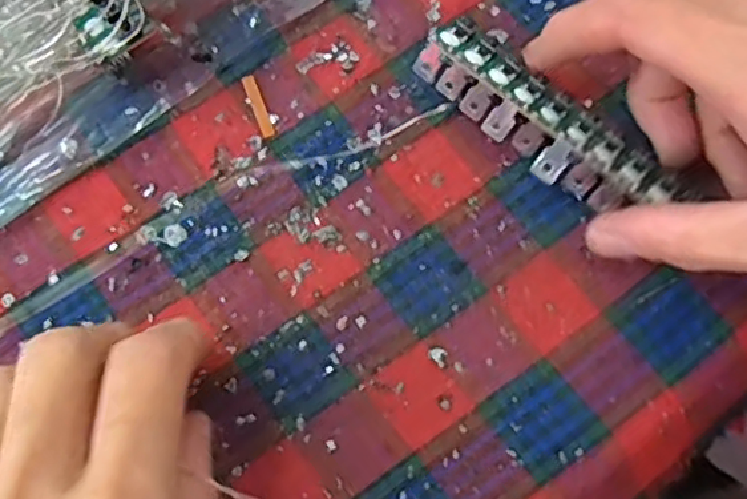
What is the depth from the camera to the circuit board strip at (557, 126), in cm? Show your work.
Edge pixels: (435, 27), (687, 201)
Actual span across the view ≈ 9.1 cm
Span in the image = sqrt((687 - 435)^2 + (201 - 27)^2) = 306 px
Focal length ≈ 760 px
Distance from the camera = focal length * actual span / span in the image = 760 * 9.1 / 306 = 22.6 cm
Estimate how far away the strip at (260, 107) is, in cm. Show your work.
Edge pixels: (244, 77), (272, 138)
Actual span across the view ≈ 2.2 cm
Span in the image = sqrt((272 - 244)^2 + (138 - 77)^2) = 67 px
Distance from the camera = focal length * actual span / span in the image = 760 * 2.2 / 67 = 25.0 cm
